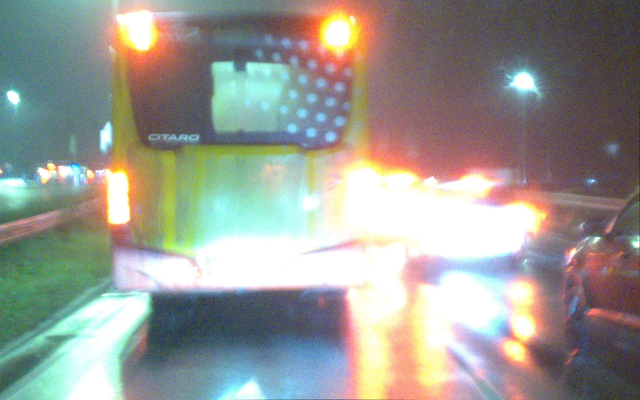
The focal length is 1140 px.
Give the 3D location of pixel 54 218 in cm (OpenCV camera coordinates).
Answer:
(-463, 39, 2011)

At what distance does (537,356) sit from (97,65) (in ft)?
15.5

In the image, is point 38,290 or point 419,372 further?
point 38,290

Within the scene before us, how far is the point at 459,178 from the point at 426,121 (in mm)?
40619

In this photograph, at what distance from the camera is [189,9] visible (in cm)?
1073

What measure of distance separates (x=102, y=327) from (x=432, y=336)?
3277 millimetres

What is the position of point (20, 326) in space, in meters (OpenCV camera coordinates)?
(-2.91, 1.26, 11.18)

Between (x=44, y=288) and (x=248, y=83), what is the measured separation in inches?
186

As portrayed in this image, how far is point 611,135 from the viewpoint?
62.0m

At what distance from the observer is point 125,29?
1074cm

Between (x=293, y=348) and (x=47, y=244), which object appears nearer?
(x=293, y=348)

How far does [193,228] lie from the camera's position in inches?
422

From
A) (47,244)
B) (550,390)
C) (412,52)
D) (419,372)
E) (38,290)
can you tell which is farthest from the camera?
(412,52)

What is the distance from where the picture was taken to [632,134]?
61723mm

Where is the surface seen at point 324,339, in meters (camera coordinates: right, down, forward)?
(0.06, 1.32, 10.58)

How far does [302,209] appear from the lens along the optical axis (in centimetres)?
1075

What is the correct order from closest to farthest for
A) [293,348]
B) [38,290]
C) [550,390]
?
1. [550,390]
2. [293,348]
3. [38,290]

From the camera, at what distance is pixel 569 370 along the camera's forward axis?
8988mm

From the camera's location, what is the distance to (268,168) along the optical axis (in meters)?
10.7

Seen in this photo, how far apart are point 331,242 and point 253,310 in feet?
3.16

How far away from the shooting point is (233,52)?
10.7 m

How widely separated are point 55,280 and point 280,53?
561 cm

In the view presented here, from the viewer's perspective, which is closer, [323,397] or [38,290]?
[323,397]
